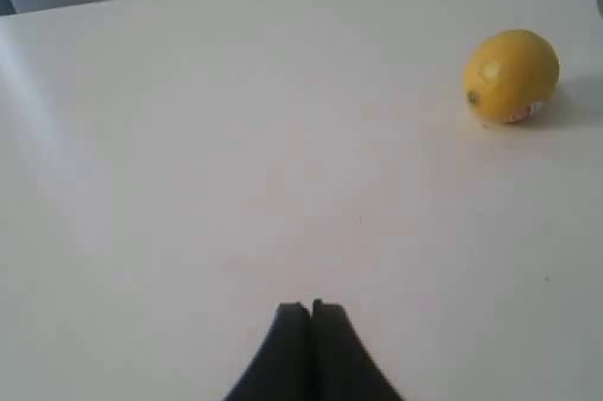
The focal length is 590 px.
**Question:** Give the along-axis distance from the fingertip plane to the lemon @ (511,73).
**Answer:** Approximately 0.269 meters.

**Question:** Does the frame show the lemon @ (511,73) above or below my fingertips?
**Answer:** Above.

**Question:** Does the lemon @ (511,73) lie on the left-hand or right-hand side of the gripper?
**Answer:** Right.

